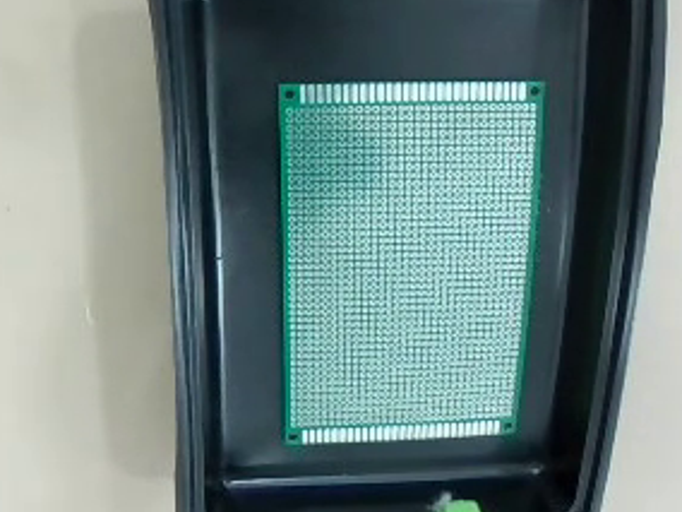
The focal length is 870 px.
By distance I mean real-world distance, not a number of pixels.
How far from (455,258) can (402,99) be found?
0.173ft

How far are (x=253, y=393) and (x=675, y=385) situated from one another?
0.499 ft

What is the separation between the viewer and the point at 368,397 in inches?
11.12

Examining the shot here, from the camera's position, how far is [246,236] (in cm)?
25.8

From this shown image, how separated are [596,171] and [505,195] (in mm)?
29

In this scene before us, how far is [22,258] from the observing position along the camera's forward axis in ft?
0.833

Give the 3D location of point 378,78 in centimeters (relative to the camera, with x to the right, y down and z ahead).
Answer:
(1.1, -5.1, 24.6)

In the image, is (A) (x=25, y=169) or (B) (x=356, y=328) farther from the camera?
(B) (x=356, y=328)

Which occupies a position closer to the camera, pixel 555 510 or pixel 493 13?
pixel 493 13

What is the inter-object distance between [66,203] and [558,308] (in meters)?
0.160

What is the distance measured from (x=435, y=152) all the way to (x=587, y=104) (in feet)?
0.162

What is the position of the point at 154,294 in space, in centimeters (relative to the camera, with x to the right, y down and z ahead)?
(-5.7, 1.2, 26.3)

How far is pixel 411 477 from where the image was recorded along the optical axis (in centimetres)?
29.2

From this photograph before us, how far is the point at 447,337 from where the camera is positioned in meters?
0.277

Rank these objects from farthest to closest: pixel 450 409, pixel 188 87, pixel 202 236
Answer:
1. pixel 450 409
2. pixel 202 236
3. pixel 188 87

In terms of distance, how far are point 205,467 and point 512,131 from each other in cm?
13.7

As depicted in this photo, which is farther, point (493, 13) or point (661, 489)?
point (661, 489)

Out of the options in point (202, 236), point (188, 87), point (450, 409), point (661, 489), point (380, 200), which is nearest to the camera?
point (188, 87)

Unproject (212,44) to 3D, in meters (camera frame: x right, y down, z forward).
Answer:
(-0.035, -0.060, 0.236)

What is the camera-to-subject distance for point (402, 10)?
239 mm

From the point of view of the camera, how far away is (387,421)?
0.287 m

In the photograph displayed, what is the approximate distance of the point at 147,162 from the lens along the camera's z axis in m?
0.248

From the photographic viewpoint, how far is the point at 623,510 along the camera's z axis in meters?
0.314
